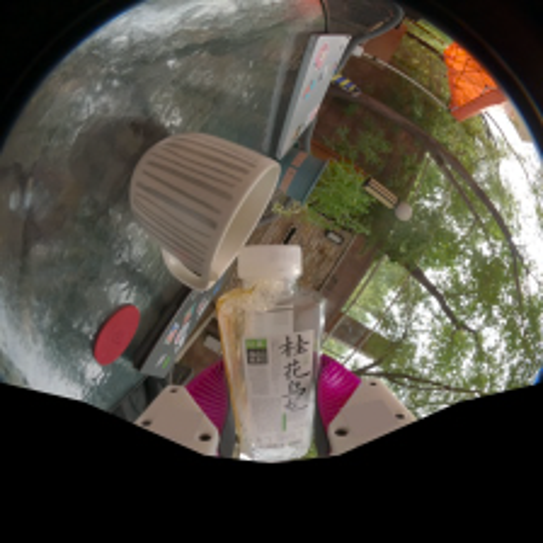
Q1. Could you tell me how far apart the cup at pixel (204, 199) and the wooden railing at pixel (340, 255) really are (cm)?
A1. Around 355.8 centimeters.

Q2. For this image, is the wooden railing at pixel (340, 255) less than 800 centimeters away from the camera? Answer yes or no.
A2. Yes.

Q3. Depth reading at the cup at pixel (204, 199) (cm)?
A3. Around 10.3 centimeters.

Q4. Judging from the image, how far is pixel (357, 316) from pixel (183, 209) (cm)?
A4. Around 389.2 centimeters.

